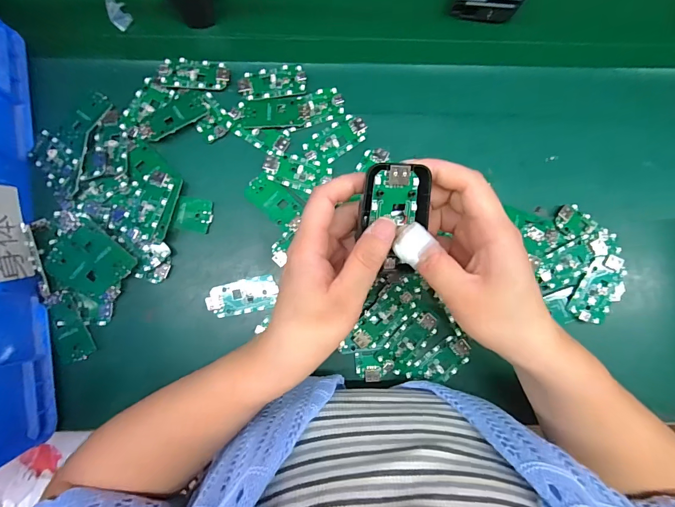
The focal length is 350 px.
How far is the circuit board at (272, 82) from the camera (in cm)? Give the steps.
Edges: (237, 86), (307, 78)
Physical size ≈ 6.8 cm
Size in the image = sqrt((307 - 237)^2 + (86 - 78)^2) = 70 px
Depth = focal length * physical size / size in the image = 350 * 6.8 / 70 = 34.0 cm
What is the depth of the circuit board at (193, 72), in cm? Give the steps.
Edges: (157, 71), (230, 77)
Physical size ≈ 7.0 cm
Size in the image = sqrt((230 - 157)^2 + (77 - 71)^2) = 73 px
Depth = focal length * physical size / size in the image = 350 * 7.0 / 73 = 33.6 cm
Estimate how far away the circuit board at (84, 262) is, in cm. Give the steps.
Edges: (60, 235), (121, 287)
Physical size ≈ 7.1 cm
Size in the image = sqrt((121 - 60)^2 + (287 - 235)^2) = 80 px
Depth = focal length * physical size / size in the image = 350 * 7.1 / 80 = 31.1 cm
